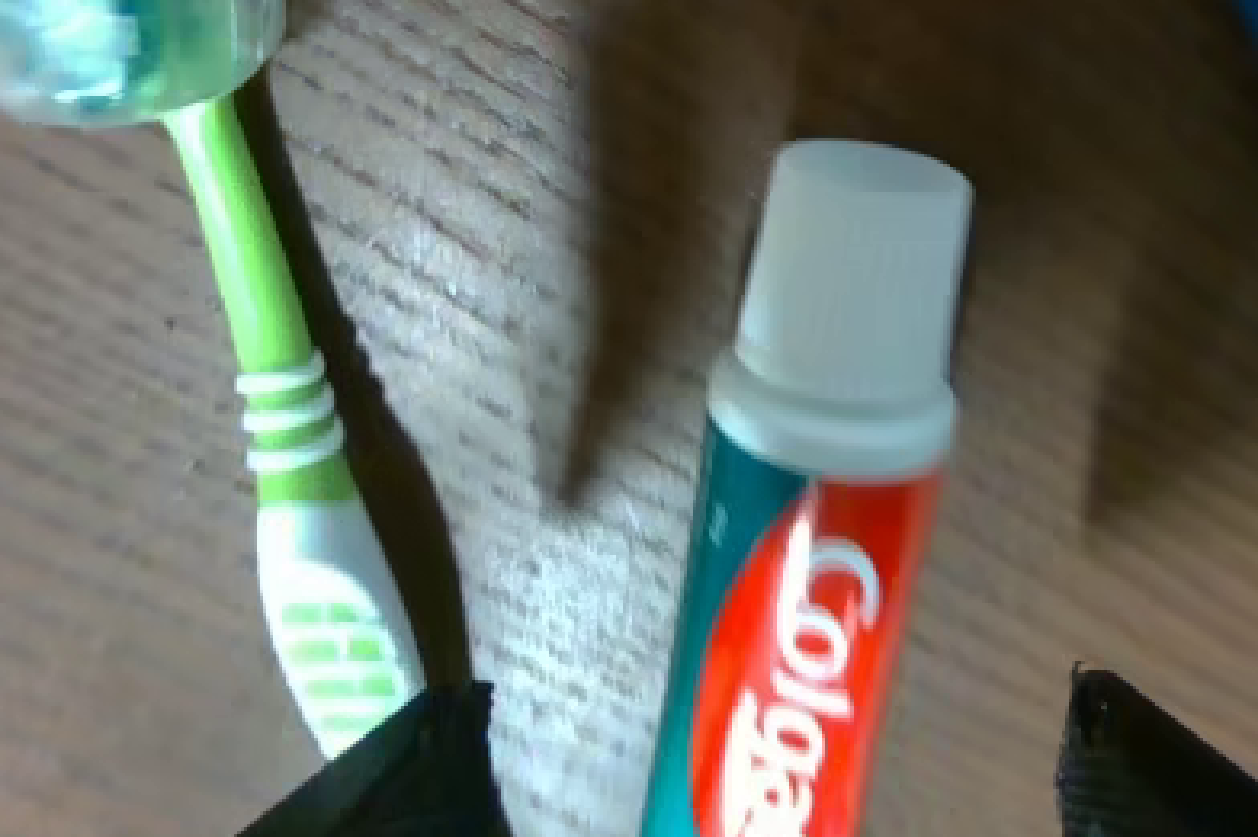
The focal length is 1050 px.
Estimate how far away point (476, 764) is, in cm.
9.5
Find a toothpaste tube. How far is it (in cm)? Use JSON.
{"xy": [832, 408], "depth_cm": 8.7}
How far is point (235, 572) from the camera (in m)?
0.116
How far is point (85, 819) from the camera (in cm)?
13.2
